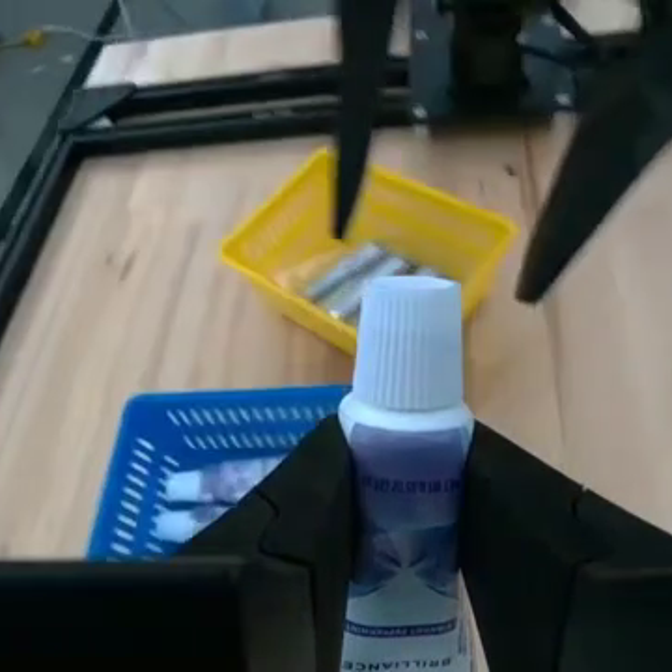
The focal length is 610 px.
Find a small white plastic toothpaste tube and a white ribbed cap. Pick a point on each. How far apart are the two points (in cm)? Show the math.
Small white plastic toothpaste tube: pixel (406, 417), depth ~ 8.7 cm
White ribbed cap: pixel (409, 325), depth ~ 9.1 cm
Difference across the image ~ 1.3 cm
Depth difference = 9.1 - 8.7 = 0.4 cm
Distance = sqrt(difference across the image**2 + depth difference**2) = sqrt(1.3**2 + 0.4**2) = 1.4 cm
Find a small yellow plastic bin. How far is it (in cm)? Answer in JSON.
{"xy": [450, 236], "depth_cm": 38.1}
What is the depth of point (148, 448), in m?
0.329
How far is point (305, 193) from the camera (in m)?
0.411
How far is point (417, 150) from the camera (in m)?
0.480
